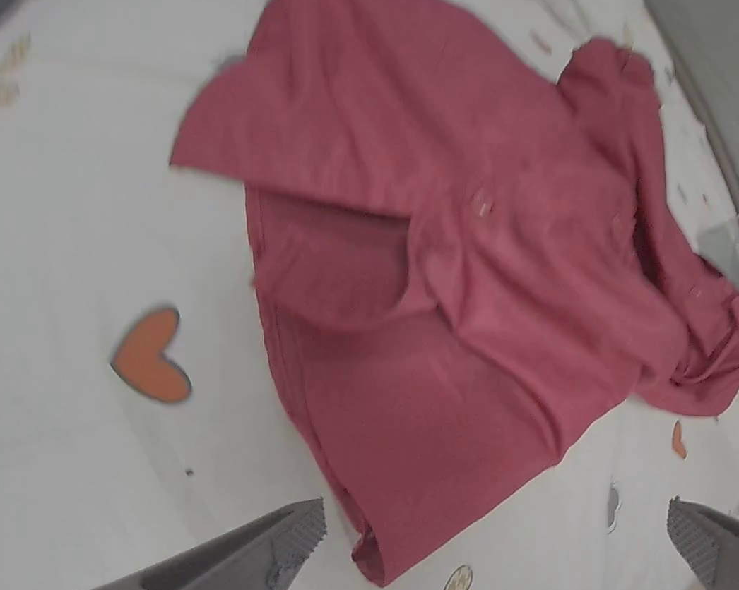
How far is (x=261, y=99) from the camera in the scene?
0.19 m

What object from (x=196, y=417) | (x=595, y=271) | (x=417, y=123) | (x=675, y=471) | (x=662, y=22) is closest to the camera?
(x=196, y=417)

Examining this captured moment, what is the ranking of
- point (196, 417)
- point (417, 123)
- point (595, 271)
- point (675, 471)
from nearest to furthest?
1. point (196, 417)
2. point (595, 271)
3. point (417, 123)
4. point (675, 471)

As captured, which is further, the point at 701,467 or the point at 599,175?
the point at 701,467

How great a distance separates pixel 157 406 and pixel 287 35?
0.703 ft

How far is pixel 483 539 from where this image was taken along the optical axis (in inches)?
7.03

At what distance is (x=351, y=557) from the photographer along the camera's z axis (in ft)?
0.50

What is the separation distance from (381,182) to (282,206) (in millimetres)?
53

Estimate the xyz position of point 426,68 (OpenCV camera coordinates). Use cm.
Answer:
(2.9, -15.1, 22.5)

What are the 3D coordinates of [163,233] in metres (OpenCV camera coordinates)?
(-0.101, -0.030, 0.177)

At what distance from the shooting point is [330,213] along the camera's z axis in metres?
0.20

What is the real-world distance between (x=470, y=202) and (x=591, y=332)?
105 mm

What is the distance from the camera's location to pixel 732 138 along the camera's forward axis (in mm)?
588

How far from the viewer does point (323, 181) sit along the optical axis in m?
0.19

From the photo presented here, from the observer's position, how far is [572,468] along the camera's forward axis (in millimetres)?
213

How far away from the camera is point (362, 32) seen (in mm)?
199

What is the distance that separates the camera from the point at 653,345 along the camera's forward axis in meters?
0.19

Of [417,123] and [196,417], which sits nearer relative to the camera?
[196,417]

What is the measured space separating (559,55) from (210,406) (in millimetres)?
521

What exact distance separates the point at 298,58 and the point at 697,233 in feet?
1.92

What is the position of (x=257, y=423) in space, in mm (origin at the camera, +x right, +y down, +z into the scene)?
(-53, 57, 166)

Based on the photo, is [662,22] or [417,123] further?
[662,22]

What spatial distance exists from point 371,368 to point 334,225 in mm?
76
